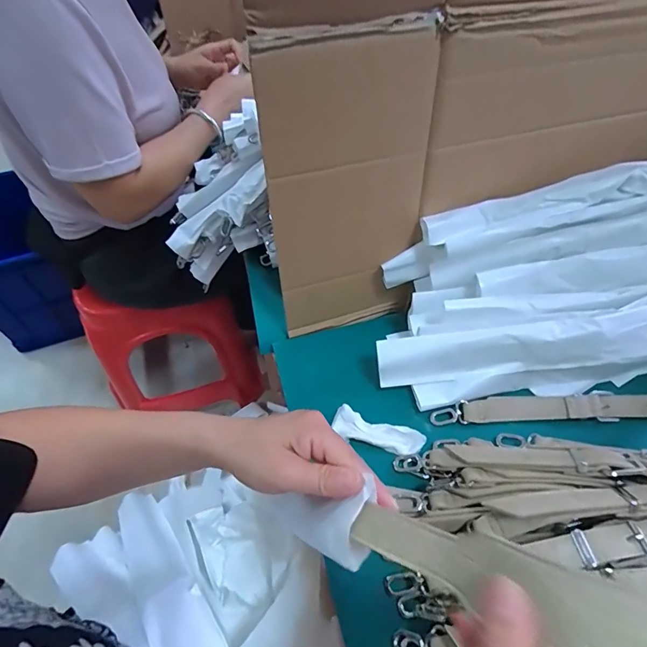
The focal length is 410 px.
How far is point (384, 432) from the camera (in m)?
0.429
